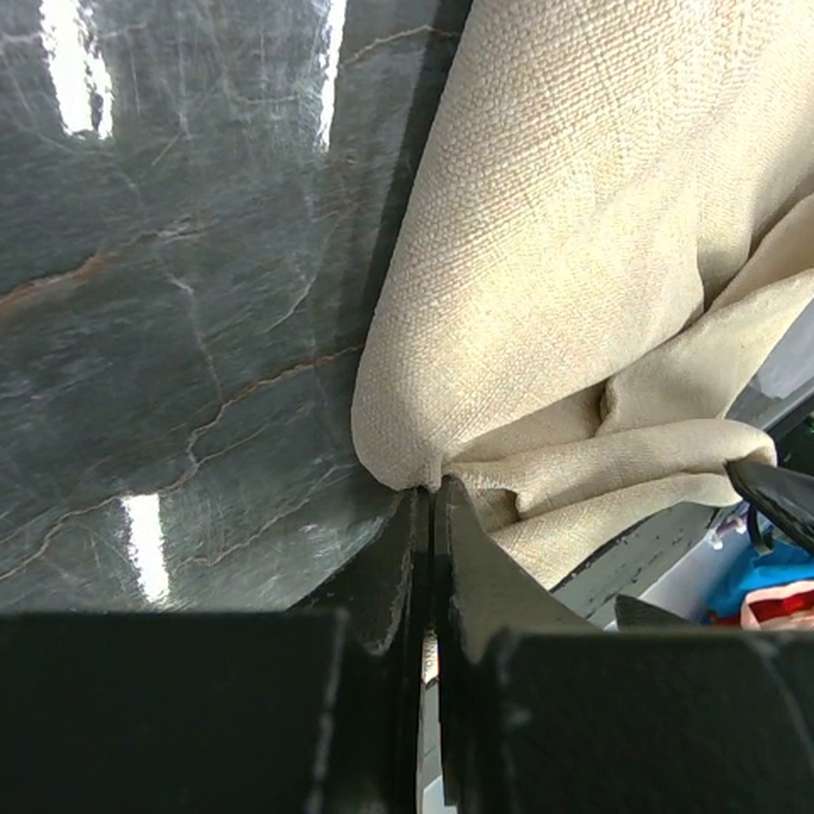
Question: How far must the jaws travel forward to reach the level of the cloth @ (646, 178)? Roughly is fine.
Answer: around 2 in

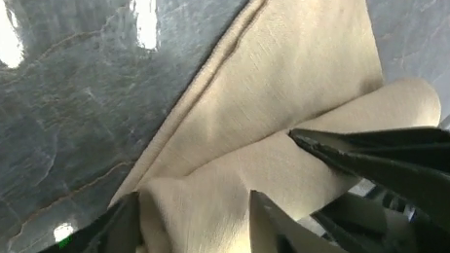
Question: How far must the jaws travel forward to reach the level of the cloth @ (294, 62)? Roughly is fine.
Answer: around 3 in

